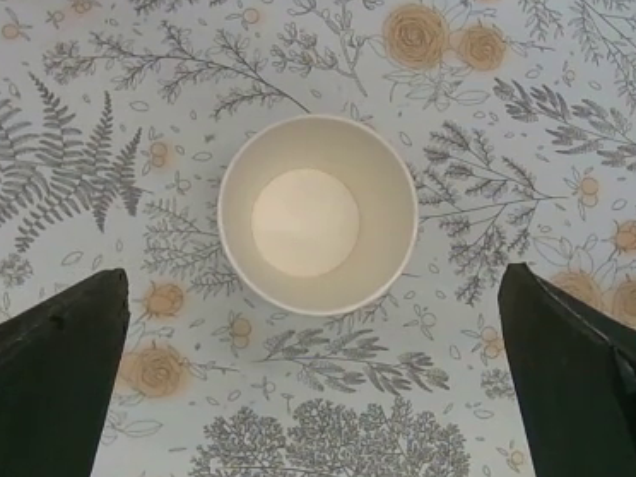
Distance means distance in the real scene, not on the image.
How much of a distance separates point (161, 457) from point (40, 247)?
133 mm

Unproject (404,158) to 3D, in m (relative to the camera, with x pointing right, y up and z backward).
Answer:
(0.050, 0.047, -0.389)

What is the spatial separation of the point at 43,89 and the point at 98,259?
0.099 m

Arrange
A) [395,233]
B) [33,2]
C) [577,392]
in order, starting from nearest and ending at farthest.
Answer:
[577,392] → [395,233] → [33,2]

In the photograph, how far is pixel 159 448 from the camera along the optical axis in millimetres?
373

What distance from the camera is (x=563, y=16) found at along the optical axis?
398mm

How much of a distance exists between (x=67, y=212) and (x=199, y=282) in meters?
0.082

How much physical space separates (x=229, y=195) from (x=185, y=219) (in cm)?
7.7

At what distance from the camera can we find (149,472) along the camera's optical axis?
37.2 cm

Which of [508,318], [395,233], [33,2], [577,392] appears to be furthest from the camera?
[33,2]

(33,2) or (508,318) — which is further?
(33,2)

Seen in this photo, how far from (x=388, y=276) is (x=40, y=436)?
0.680 ft

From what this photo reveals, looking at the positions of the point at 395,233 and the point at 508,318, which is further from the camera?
the point at 395,233

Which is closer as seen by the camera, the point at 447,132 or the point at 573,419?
the point at 573,419

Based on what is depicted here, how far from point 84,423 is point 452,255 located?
0.957 ft

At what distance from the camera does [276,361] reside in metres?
0.380

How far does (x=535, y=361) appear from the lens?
5.05 inches

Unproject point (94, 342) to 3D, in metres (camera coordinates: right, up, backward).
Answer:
(-0.042, -0.020, -0.129)

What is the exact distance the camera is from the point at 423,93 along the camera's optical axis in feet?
1.278

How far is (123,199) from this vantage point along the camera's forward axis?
0.373 metres

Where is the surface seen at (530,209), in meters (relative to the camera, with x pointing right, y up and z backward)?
(0.125, 0.017, -0.395)

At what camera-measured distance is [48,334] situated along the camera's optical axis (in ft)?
0.353

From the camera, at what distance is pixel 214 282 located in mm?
377
